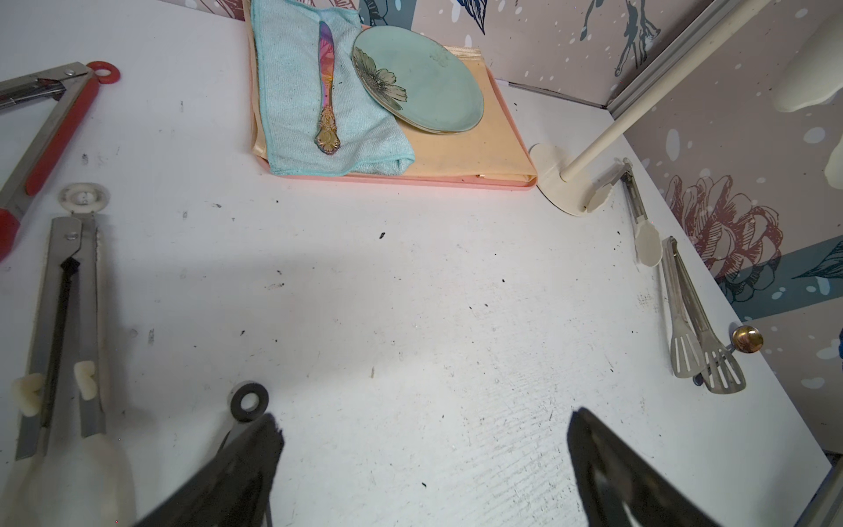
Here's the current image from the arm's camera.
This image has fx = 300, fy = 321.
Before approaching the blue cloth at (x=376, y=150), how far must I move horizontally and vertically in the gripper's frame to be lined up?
Left 4.5 centimeters; up 4.2 centimeters
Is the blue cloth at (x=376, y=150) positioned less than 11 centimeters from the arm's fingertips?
No
